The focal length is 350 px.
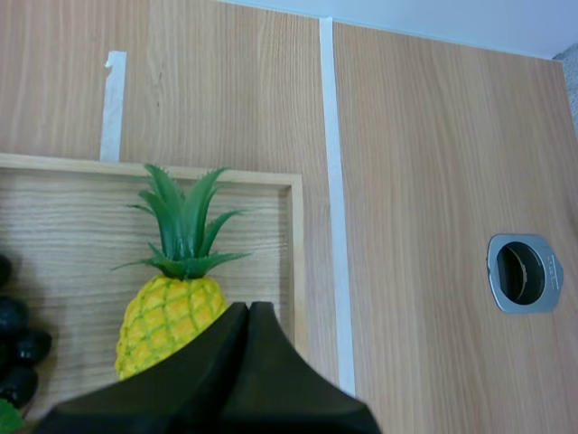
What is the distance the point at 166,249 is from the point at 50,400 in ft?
0.37

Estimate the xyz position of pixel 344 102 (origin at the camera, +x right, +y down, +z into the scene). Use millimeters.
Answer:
(45, -99, 295)

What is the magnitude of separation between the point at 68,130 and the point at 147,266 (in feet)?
0.36

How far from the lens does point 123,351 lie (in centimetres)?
17.2

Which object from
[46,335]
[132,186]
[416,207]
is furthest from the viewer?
[416,207]

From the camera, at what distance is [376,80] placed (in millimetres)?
307

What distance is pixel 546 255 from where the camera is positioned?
317 millimetres

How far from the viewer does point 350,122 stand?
0.960 ft

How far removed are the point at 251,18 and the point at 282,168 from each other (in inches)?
5.17

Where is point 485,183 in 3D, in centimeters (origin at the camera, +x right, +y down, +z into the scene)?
(17.7, -3.3, 31.7)

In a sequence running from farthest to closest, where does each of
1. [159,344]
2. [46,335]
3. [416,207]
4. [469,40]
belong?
[469,40], [416,207], [46,335], [159,344]

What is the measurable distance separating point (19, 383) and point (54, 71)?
0.651 ft

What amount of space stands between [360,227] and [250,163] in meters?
0.10

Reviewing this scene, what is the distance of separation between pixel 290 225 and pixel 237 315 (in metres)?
0.14

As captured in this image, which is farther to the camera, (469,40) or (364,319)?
(469,40)

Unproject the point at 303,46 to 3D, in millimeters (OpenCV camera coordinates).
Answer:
(11, -148, 295)

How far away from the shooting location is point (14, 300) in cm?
18.2

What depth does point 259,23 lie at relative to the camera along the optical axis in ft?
0.95

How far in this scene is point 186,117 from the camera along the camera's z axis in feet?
0.85

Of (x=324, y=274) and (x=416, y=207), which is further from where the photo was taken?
(x=416, y=207)

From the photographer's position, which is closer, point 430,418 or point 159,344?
point 159,344

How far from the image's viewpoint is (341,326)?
0.846 feet

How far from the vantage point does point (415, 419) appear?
25.9 cm
